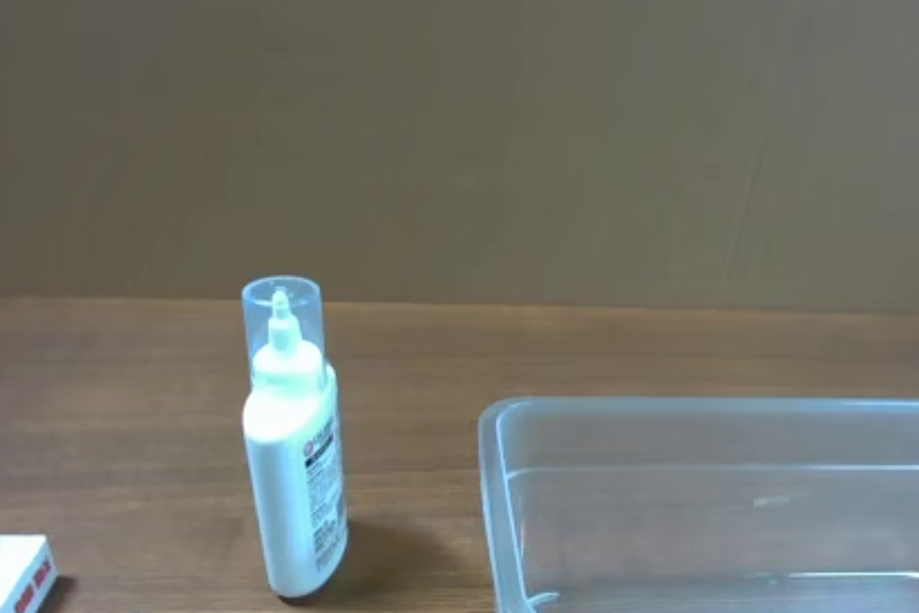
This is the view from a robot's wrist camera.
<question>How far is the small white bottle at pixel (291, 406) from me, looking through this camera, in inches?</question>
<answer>11.2 inches, roughly.</answer>
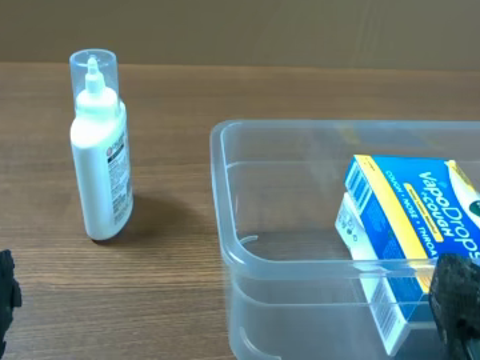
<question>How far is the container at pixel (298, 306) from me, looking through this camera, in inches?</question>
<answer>8.4 inches, roughly.</answer>
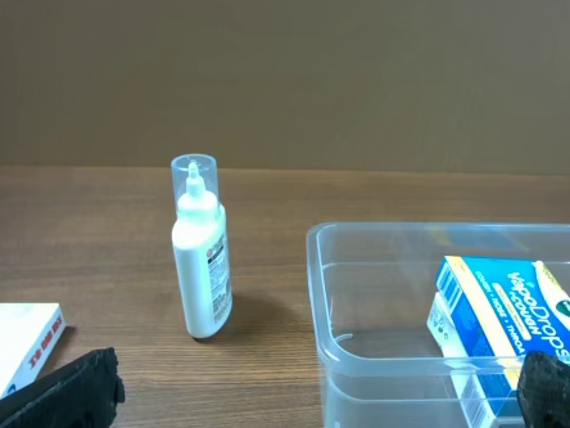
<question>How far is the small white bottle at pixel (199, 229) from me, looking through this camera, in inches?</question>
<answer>11.3 inches, roughly.</answer>
